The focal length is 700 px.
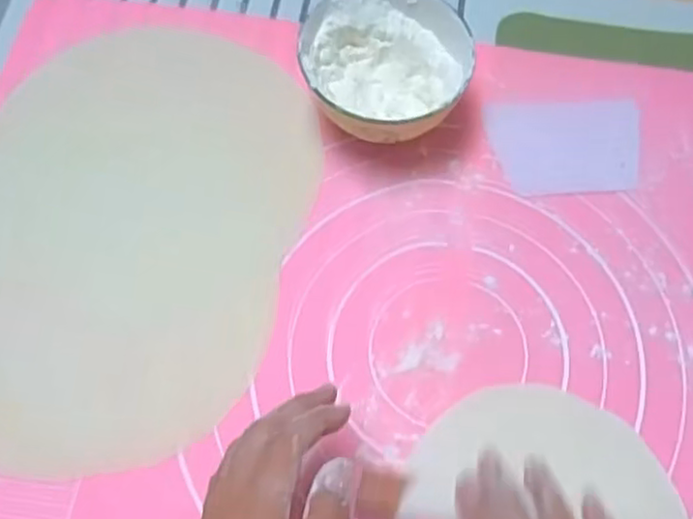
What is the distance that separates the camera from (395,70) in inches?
20.14

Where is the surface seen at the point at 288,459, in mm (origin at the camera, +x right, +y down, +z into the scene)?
(-24, 89, 310)

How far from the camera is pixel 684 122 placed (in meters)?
0.505

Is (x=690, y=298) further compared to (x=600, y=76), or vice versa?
(x=600, y=76)

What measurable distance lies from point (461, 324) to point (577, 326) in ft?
0.251

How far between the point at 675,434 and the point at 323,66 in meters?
0.336

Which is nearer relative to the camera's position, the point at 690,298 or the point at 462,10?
the point at 690,298

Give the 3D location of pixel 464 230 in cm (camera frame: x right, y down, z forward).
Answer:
(8.3, -2.0, 47.8)

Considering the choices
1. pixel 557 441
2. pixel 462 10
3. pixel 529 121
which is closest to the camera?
pixel 557 441

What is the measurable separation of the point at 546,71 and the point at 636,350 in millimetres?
224

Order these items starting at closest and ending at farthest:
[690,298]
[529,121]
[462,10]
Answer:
[690,298] → [529,121] → [462,10]

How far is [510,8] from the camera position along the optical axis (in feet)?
1.880

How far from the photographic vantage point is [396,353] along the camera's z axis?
444 millimetres

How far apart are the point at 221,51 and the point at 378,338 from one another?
0.846ft

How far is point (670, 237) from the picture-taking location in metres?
0.475

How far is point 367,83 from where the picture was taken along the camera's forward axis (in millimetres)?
503

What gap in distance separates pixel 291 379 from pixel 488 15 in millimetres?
336

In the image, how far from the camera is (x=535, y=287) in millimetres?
460

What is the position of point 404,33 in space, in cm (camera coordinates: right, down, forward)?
(4.3, -16.2, 50.2)

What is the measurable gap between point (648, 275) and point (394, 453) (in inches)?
8.30

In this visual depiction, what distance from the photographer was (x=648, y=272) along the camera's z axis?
1.520ft

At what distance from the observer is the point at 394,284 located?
18.21 inches
